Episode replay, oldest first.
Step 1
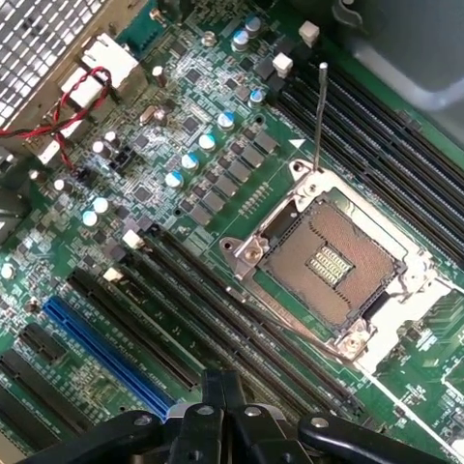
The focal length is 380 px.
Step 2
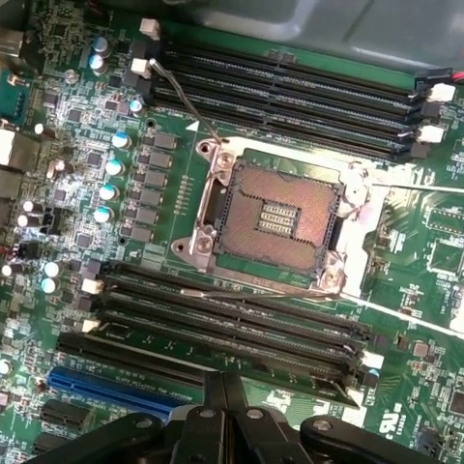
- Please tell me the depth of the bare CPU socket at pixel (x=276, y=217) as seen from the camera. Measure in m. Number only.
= 0.207
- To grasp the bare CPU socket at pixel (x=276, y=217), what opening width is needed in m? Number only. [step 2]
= 0.057
